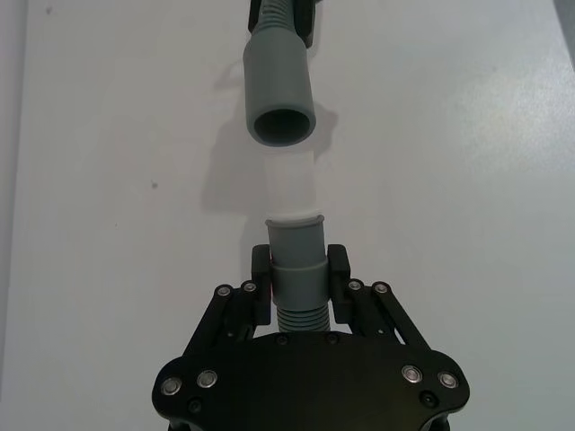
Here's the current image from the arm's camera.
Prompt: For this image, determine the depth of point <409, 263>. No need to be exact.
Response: 238 mm.

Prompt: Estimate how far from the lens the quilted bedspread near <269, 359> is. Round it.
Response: Not in this picture.

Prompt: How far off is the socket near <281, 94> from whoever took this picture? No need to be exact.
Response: 129 mm.

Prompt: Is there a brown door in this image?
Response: No.

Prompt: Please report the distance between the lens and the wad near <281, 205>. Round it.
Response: No wad visible.

